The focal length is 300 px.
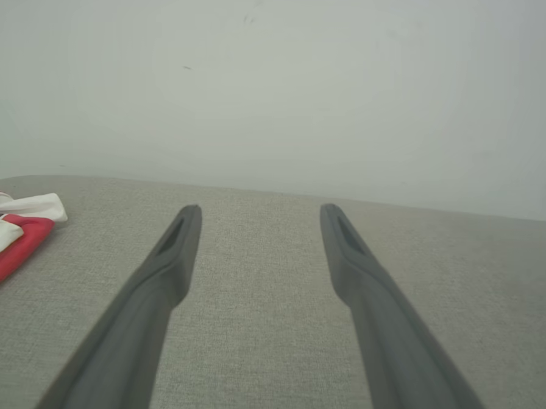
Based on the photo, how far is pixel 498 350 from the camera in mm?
261

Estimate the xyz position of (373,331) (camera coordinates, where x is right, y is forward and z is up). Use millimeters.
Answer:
(21, 64, -27)

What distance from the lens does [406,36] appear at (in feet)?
1.699

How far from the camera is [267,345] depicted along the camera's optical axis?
0.786 ft

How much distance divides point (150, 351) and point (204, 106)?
0.555 meters

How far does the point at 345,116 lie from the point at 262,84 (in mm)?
173

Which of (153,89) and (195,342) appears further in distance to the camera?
(153,89)

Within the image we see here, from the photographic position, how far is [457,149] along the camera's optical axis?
626 mm

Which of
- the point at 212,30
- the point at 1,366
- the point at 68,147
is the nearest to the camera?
the point at 1,366

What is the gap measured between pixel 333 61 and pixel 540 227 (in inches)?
18.41

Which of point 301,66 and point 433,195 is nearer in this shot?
point 301,66

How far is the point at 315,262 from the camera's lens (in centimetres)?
33.1

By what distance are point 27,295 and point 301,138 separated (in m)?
0.491

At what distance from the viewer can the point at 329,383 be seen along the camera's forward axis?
0.221 metres

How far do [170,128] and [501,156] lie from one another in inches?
27.83

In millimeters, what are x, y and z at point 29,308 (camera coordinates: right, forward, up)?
(-201, 240, -86)

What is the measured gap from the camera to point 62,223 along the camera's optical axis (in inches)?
13.40

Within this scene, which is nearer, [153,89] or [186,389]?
[186,389]

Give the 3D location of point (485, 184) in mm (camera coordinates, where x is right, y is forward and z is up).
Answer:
(485, 668, 46)

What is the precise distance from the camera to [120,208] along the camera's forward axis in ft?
1.254

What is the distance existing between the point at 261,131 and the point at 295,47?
166mm

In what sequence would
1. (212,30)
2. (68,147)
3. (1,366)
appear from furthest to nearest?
(68,147)
(212,30)
(1,366)

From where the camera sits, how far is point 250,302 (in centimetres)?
27.3
